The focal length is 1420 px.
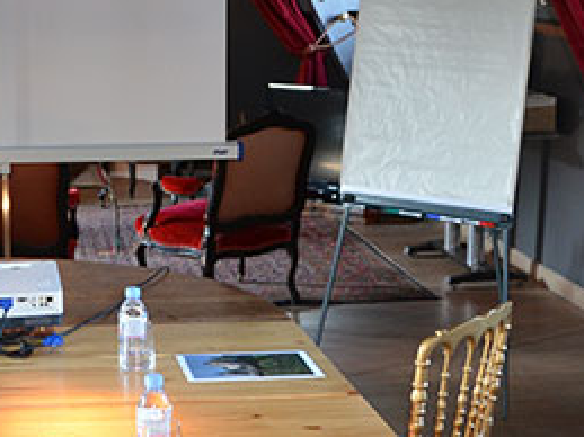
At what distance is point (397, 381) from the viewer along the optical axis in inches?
213

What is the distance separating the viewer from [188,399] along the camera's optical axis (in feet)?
9.26

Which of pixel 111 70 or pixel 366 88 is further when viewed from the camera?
pixel 366 88

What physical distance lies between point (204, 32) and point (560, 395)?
6.79ft

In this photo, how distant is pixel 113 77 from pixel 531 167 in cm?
357

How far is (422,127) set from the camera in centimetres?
520

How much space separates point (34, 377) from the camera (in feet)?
9.61

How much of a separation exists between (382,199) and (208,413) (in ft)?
8.66

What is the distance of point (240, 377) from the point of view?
2.96 meters

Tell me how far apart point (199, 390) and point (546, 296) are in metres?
4.17

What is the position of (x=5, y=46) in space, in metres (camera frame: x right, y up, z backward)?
(-0.82, 0.50, -4.02)

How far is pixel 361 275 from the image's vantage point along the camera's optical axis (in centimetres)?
707

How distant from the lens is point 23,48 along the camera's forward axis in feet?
13.2

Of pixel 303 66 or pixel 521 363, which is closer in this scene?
pixel 521 363

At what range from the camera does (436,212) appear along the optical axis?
514 cm

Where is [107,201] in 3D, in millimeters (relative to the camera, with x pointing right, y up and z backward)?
(-1132, 103, -8686)

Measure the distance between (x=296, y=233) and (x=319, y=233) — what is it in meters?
1.97

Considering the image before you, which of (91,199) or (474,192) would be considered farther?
(91,199)

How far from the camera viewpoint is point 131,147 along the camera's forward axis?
4161 millimetres

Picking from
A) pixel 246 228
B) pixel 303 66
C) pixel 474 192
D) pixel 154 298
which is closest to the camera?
pixel 154 298

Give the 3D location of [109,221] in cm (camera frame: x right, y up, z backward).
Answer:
(-107, -2, -832)

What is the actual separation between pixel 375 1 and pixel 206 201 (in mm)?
1592

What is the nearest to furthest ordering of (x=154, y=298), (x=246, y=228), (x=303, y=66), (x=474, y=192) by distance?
(x=154, y=298), (x=474, y=192), (x=246, y=228), (x=303, y=66)
